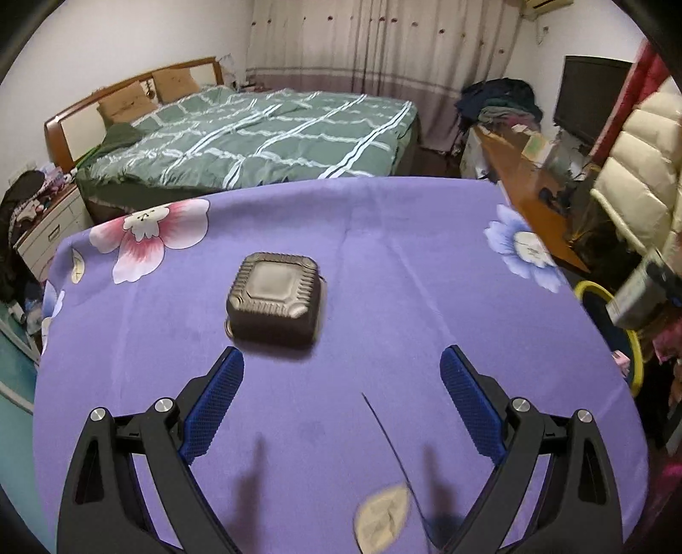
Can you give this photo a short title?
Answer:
Gripper over a table in a bedroom
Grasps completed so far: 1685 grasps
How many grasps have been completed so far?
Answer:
1685 grasps
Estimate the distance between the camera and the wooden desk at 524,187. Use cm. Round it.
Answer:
85 centimeters
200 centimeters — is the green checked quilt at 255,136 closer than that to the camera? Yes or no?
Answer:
yes
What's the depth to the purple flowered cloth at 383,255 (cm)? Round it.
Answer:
23 centimeters
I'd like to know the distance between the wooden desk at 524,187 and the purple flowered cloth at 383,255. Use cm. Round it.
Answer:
104 centimeters
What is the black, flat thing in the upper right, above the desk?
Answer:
A screen, like a TV or monitor
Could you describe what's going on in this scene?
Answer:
A dark two-fingered gripper with blue pads reaches over a surface covered in a purple flowered cloth, where a small dark brown square tray sits. Behind it is a bedroom with a large bed, pale curtains and a cluttered desk along the right side.
